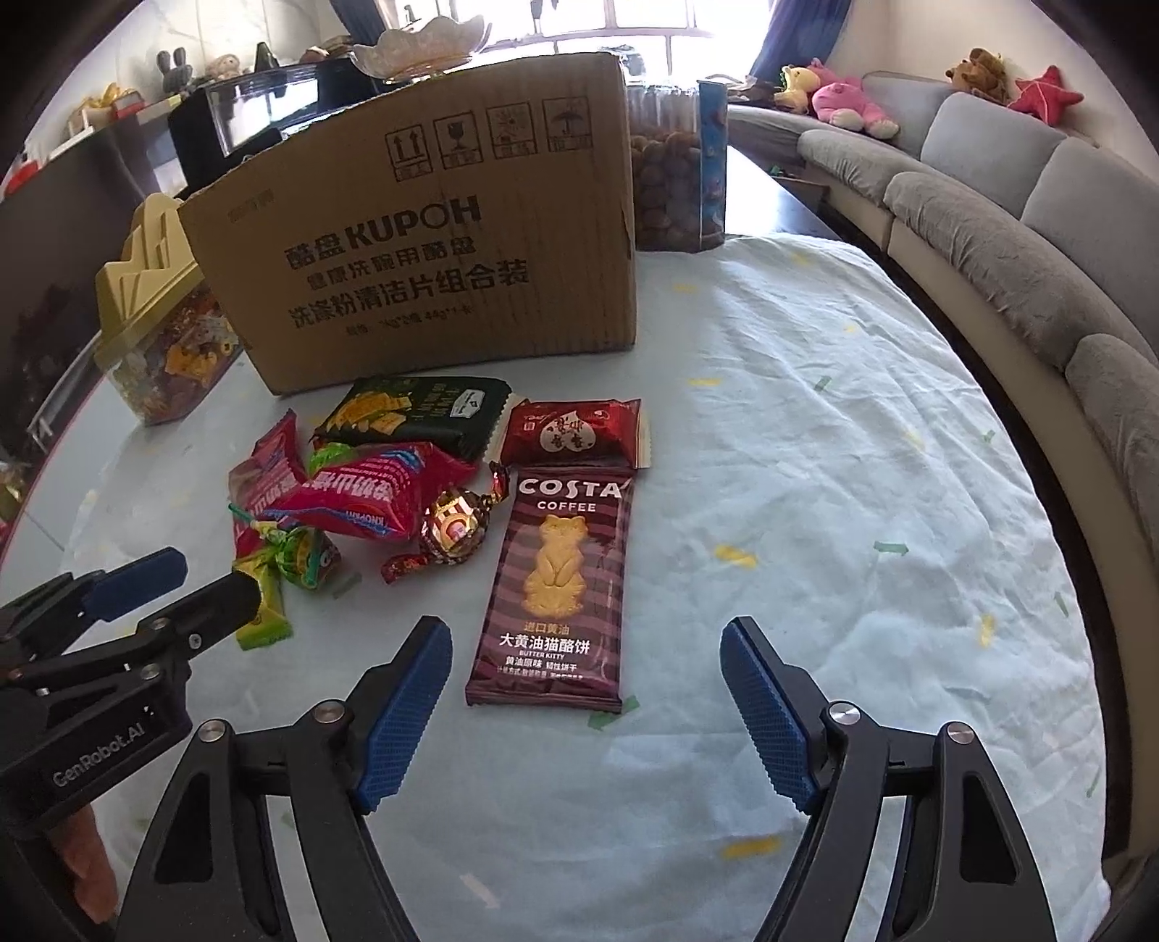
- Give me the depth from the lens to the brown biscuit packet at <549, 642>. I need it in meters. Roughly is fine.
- approx. 0.13 m
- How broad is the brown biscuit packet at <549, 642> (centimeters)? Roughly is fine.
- approx. 4 cm
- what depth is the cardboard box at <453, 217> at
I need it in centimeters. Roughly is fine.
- approx. 15 cm
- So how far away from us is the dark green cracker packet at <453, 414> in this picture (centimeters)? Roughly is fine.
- approx. 18 cm
